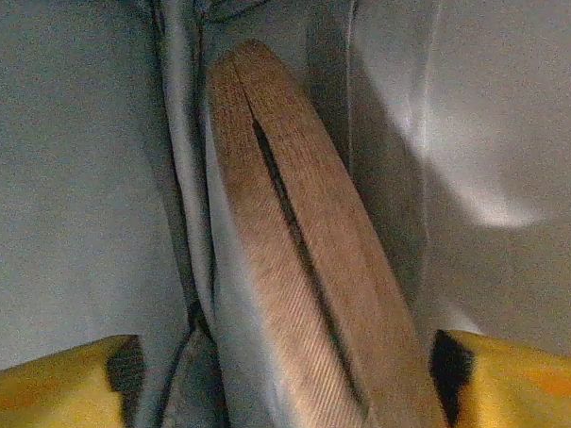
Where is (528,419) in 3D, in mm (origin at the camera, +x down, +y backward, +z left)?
(34, -61, -40)

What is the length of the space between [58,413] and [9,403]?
1.0 cm

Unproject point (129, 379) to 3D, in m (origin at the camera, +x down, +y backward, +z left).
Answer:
(0.039, -0.087, 0.037)

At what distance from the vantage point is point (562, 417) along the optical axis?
0.183 ft

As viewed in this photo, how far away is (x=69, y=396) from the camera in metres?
0.064

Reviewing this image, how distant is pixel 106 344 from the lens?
8.4cm

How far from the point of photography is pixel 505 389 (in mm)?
66

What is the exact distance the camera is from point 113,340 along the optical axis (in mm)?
85

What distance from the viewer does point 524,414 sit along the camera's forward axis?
2.43 inches

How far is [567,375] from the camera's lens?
0.230ft

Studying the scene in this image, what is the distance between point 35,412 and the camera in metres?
0.058

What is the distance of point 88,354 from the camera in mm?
79

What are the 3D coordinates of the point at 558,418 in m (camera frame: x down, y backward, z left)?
(0.031, -0.056, -0.041)

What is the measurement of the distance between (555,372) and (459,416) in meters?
0.024
